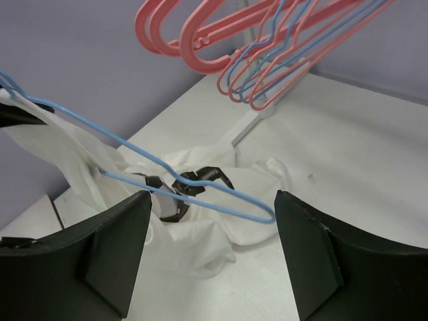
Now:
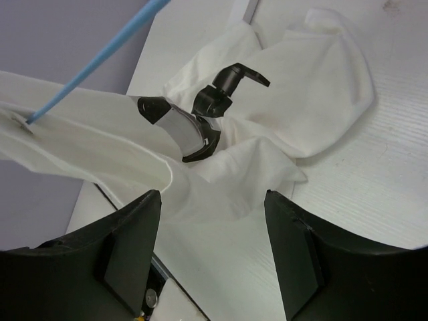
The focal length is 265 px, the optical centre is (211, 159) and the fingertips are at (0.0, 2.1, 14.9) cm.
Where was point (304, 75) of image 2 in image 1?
[256, 194]
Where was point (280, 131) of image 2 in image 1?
[229, 222]
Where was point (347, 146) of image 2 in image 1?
[266, 247]
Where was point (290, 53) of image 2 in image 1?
[252, 177]
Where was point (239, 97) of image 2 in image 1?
[211, 189]
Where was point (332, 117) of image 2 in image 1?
[263, 225]
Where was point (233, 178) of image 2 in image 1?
[189, 242]
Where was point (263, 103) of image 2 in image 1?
[225, 199]
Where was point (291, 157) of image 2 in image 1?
[230, 241]
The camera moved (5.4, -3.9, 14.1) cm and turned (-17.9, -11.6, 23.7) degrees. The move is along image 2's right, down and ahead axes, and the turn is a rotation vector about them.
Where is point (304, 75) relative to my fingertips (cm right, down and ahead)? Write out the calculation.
In image 1: (256, 194)
Lens distortion: small
With the camera's turn undone = (256, 194) rotated by (17.9, 11.6, -23.7) degrees = (308, 77)
Disparity in x = 308 - 304 = 4 px, too small to triangulate
Depth by eye ~ 31.2 cm
Right of the camera ~ 11.1 cm
Down from the camera ~ -9.9 cm
From the fingertips = (right, down, depth) - fingertips = (11.1, -9.9, 31.2) - (0.0, 2.1, 14.9) = (11.1, -12.0, 16.3) cm
Is that point where the fingertips would close? no
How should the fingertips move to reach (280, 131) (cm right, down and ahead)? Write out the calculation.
In image 1: (229, 222)
Lens distortion: small
With the camera's turn undone = (229, 222) rotated by (17.9, 11.6, -23.7) degrees = (290, 117)
Disparity in y = 117 - 131 = -14 px
Pixels from centre = 117 - 159 = -42 px
Depth = (focal length * move down - pixels from centre * move ahead) / disparity = (265 * (-3.9) - (-42) * 14.1) / (-14) = (-1033.5 - (-592.2)) / (-14) = -441.3 / (-14) = 31.5 cm
Right of the camera = (x - centre x) * depth / focal length = (280 - 211) * 31.5 / 265 = 8.2 cm
Down from the camera = (y - centre y) * depth / focal length = (131 - 159) * 31.5 / 265 = -3.3 cm
From the fingertips = (right, down, depth) - fingertips = (8.2, -3.3, 31.5) - (0.0, 2.1, 14.9) = (8.2, -5.4, 16.6) cm
Is that point where the fingertips would close? no
